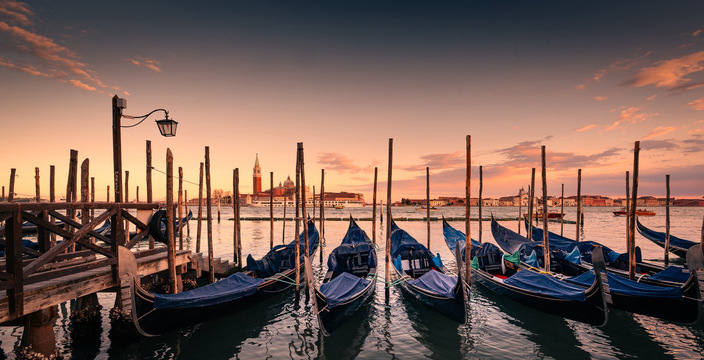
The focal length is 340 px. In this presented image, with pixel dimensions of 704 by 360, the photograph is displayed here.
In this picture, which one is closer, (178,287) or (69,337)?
(69,337)

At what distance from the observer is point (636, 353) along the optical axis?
21.5 ft

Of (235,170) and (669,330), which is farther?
(235,170)

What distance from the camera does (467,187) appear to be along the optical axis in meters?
10.5

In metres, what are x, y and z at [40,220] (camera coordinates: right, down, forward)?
(-4.65, 0.61, 5.01)

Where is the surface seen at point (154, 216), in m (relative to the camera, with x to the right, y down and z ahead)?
(-4.29, 0.79, 7.29)

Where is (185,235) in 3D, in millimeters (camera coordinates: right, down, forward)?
(-14807, 4957, 29781)

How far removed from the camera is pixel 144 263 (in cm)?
748

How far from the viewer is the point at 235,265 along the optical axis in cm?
1387

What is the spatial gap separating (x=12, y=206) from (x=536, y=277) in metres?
10.6

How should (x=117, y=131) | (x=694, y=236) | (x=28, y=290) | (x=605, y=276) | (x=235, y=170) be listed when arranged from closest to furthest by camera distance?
(x=28, y=290), (x=117, y=131), (x=605, y=276), (x=235, y=170), (x=694, y=236)

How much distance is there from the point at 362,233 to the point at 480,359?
10.1m

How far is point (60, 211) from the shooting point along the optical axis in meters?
71.8

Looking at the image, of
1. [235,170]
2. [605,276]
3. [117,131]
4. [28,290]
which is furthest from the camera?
[235,170]

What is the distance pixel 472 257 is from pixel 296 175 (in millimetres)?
7526

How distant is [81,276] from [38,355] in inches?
49.6

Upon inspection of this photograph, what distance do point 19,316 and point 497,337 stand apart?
858cm

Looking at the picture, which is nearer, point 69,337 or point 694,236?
point 69,337

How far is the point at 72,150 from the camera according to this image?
9969 millimetres

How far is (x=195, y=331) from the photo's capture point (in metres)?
7.59

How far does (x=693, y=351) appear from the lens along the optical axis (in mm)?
6617

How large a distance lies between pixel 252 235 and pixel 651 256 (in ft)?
90.3

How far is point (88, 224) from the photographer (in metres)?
5.66
